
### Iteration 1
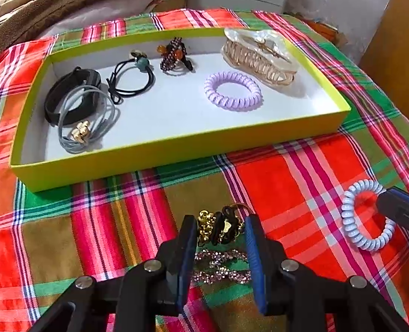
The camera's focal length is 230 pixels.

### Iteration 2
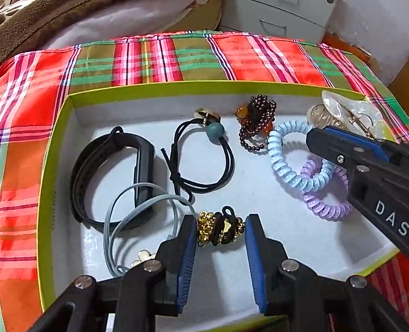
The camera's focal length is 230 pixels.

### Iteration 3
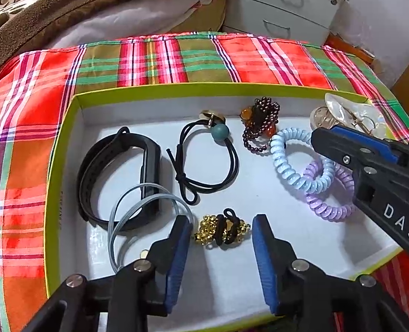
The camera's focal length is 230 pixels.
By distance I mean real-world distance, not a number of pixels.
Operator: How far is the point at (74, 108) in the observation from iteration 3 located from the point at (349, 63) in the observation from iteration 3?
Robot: about 0.381 meters
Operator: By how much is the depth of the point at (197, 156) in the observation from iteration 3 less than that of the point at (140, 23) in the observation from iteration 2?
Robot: 0.235 meters
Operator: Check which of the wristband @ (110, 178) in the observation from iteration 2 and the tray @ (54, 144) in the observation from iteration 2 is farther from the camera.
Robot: the wristband
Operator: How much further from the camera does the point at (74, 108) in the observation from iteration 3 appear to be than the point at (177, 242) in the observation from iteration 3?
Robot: about 0.042 meters
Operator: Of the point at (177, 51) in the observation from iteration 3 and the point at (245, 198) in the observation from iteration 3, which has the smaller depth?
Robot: the point at (245, 198) in the observation from iteration 3
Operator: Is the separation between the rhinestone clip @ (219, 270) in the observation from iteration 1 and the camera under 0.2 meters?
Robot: yes
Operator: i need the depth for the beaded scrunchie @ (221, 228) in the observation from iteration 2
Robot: about 0.120 meters
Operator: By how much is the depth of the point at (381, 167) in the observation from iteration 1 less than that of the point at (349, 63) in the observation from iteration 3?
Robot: 0.109 meters
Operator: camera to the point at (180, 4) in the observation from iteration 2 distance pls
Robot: about 0.482 meters
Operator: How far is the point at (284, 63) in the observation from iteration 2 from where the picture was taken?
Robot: about 0.243 meters
